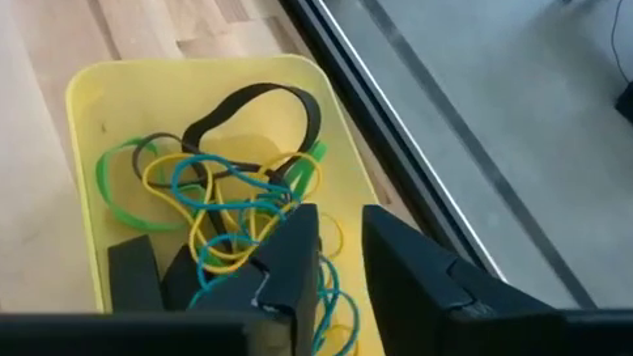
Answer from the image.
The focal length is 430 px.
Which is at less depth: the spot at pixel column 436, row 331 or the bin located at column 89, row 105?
That's the spot at pixel column 436, row 331.

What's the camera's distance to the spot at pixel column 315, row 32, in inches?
I'd say 12.4 inches.

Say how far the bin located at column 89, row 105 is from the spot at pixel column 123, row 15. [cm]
~12.5 centimeters

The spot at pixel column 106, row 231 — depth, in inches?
8.6 inches from the camera.

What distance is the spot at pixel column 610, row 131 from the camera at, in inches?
Estimated at 80.8 inches.

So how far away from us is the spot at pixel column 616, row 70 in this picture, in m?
I'd estimate 2.337 meters.

